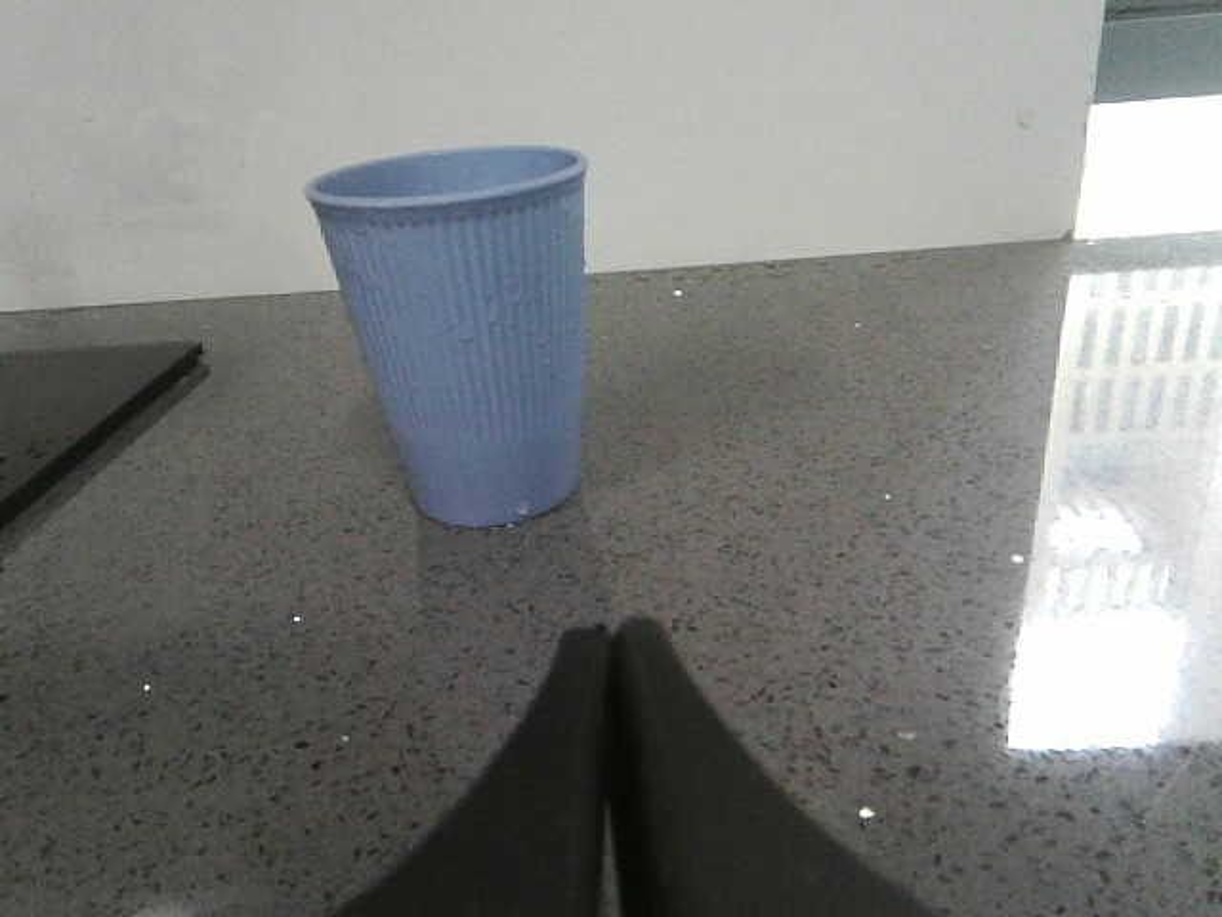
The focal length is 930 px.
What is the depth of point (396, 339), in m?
0.266
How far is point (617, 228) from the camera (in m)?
0.542
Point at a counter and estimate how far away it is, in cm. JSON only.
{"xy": [860, 478], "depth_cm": 31.4}
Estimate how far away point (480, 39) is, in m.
0.499
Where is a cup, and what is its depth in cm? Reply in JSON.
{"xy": [468, 335], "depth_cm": 26.2}
